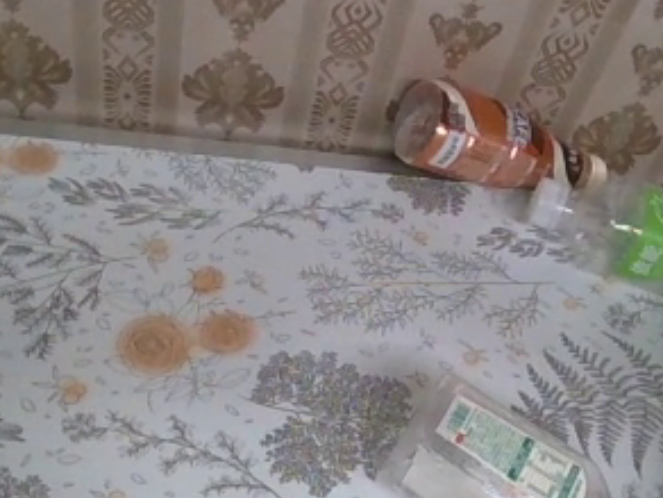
<question>Need the farther of the spot at pixel (253, 223) and the white-label bottle at (521, 483) from the camera.</question>
<answer>spot at pixel (253, 223)</answer>
<question>depth from camera for the spot at pixel (505, 5)
I need it in centimeters. Digits only.</question>
<answer>56.8</answer>
<question>How far apart, point to point, are the spot at pixel (266, 385) and the white-label bottle at (521, 483) in centimeters? Digits only.</question>
<answer>15.3</answer>
